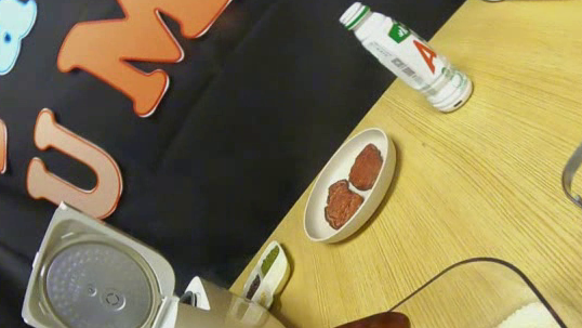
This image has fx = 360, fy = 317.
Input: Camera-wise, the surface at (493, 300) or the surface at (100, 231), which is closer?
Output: surface at (493, 300)
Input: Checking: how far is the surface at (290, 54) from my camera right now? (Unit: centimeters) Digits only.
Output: 67.7
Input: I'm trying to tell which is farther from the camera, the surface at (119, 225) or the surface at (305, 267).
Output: surface at (119, 225)
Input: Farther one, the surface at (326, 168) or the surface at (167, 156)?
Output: surface at (167, 156)
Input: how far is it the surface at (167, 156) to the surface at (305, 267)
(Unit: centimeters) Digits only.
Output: 44.8
